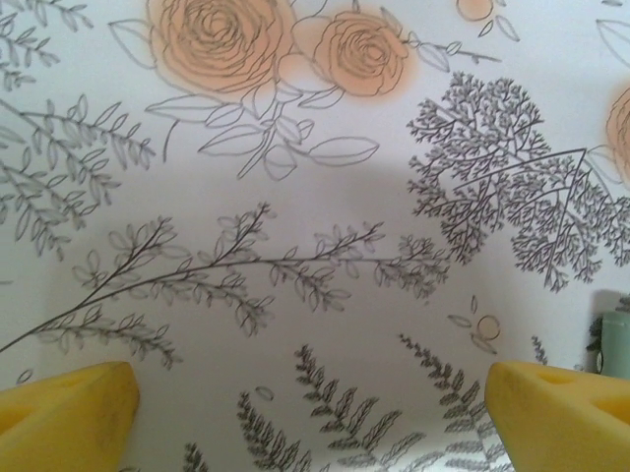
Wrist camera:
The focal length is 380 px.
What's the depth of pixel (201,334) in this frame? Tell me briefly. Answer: In camera coordinates, pixel (201,334) has a depth of 100 millimetres.
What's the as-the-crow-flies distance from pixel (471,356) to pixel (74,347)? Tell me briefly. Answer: Measured in 3D, the distance from pixel (471,356) to pixel (74,347) is 108 millimetres.
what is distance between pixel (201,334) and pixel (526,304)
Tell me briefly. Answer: Going straight from pixel (201,334) to pixel (526,304) covers 96 millimetres.
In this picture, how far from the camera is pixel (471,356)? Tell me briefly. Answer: The distance from the camera to pixel (471,356) is 113 millimetres.
